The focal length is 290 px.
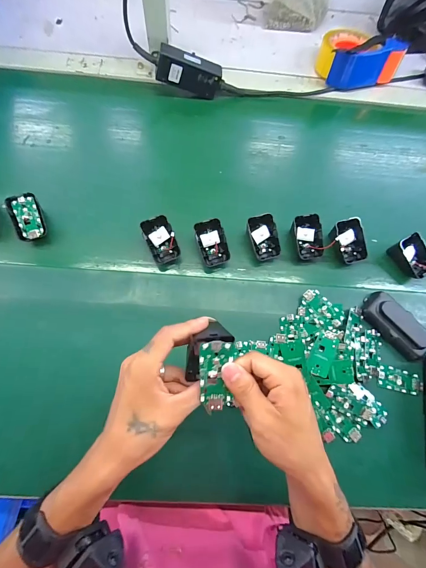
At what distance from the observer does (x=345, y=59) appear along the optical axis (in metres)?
0.565

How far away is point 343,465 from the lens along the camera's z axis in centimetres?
38.6

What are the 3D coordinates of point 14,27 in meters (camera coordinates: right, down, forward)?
(-0.420, -0.542, 0.609)

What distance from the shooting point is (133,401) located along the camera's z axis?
0.248 metres

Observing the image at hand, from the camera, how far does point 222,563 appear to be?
31.2cm

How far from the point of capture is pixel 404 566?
77.4cm

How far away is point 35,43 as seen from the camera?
60.3cm

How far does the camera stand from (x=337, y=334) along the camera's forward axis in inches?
16.36

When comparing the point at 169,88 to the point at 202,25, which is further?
the point at 202,25

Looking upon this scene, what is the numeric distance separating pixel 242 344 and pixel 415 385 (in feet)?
0.854

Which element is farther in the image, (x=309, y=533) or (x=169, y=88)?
(x=169, y=88)

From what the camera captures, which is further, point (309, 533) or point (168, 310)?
point (168, 310)

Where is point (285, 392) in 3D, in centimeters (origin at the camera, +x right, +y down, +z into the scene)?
(6.4, 9.6, 25.4)

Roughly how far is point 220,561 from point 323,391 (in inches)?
8.98

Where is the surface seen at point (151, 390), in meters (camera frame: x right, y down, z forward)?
(-0.054, 0.093, 0.252)

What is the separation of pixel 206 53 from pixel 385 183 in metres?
0.462

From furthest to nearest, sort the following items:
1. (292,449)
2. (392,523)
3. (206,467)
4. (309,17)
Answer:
1. (309,17)
2. (392,523)
3. (206,467)
4. (292,449)

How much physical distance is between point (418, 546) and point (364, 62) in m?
1.391

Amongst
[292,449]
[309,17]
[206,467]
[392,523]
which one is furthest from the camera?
[309,17]

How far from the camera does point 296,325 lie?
0.421 m

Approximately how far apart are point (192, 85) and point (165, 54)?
6.5 centimetres

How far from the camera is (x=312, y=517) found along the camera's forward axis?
0.269 m

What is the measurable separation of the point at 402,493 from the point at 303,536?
0.649ft
